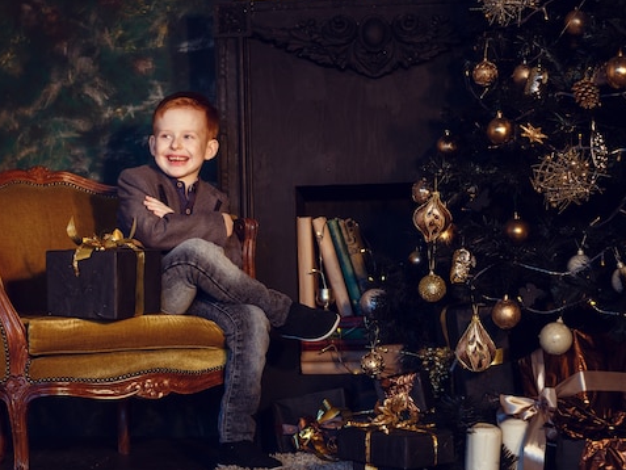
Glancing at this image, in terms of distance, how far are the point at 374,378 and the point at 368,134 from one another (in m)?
0.96

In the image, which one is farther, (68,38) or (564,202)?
(68,38)

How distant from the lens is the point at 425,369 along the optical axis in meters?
3.63

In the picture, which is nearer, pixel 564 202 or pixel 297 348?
pixel 564 202

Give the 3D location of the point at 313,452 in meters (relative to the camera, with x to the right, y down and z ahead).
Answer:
(0.00, 0.72, 3.65)

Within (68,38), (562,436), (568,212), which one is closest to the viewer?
(562,436)

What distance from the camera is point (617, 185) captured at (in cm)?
352

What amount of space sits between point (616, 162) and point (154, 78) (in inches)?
78.0

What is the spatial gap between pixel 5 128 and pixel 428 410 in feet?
7.13

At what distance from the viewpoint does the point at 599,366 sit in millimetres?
3350

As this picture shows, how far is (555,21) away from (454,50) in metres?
0.56

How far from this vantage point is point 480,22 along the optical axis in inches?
155

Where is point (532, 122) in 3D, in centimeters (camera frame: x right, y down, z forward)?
(70, -36, 351)

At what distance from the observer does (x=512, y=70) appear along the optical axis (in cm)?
374

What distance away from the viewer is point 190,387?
3527mm

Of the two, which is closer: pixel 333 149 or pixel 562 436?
pixel 562 436

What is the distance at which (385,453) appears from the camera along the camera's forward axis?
2.93 metres

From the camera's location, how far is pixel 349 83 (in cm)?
416

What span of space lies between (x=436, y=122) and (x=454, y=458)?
1.49 metres

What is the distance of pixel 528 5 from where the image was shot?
3.58m

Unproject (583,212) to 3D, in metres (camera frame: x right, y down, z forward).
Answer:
(0.89, -0.08, 3.62)

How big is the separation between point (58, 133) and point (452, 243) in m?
1.83

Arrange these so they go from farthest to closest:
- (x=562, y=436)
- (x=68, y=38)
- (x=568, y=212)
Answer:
(x=68, y=38) > (x=568, y=212) > (x=562, y=436)
